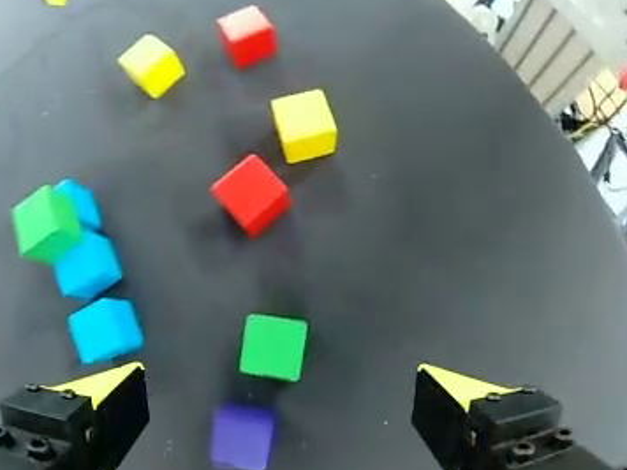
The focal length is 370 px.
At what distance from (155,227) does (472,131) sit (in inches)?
8.83

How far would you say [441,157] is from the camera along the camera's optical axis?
232 millimetres

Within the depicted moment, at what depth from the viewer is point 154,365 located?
20.2 cm

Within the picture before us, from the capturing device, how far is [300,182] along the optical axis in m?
0.228

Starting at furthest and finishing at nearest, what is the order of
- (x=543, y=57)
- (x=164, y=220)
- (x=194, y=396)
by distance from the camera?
(x=543, y=57) → (x=164, y=220) → (x=194, y=396)

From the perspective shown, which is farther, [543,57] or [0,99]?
[543,57]

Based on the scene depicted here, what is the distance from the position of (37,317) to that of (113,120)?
0.517 ft

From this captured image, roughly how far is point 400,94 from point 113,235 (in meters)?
0.219

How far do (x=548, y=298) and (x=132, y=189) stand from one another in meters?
0.290

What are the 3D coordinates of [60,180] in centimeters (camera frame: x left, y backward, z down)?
(18.8, -22.9, -4.2)

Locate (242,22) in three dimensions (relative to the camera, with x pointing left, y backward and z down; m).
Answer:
(0.046, -0.222, -0.147)

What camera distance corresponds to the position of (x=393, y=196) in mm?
226

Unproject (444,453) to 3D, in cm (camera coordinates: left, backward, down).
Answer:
(-3.7, -8.4, 5.9)

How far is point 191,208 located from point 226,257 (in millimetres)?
40

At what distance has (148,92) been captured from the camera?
0.776 ft

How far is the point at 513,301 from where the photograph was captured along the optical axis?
8.33 inches

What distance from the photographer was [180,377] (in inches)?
7.92

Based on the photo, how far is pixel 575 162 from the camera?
233 mm

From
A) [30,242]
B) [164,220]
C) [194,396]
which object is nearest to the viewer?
[30,242]

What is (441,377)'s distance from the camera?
96 mm

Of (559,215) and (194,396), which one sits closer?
(194,396)

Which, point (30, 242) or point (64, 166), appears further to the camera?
point (64, 166)

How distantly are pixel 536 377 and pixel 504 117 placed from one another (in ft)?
0.603
